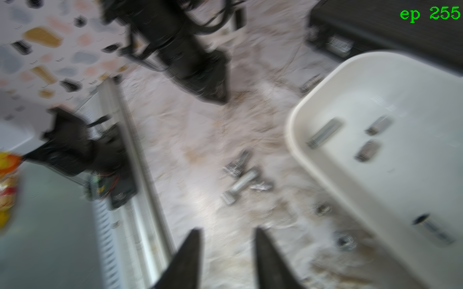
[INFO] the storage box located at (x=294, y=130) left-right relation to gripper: right
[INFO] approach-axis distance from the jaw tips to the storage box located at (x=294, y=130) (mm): 139
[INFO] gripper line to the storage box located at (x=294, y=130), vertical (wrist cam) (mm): up 6
